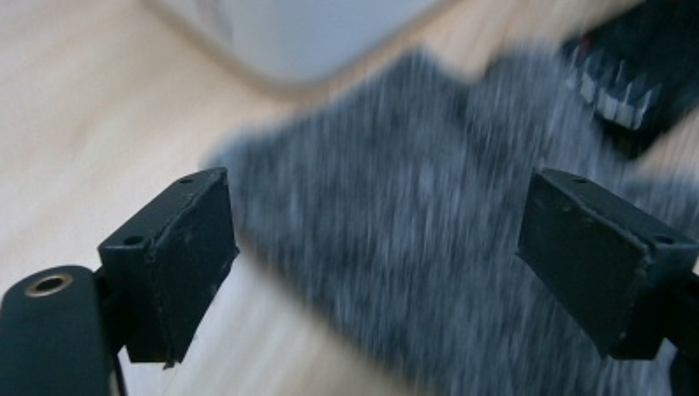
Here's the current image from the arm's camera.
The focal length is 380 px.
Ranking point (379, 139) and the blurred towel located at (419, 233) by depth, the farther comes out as point (379, 139).
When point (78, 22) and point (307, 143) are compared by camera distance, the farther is point (78, 22).
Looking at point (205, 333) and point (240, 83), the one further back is point (240, 83).
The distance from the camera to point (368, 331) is 15.0 centimetres.
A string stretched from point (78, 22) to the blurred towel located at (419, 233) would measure 25.2 centimetres.
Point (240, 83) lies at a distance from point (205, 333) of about 14.1 centimetres.
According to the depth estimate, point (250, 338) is 14.9 centimetres from the camera.
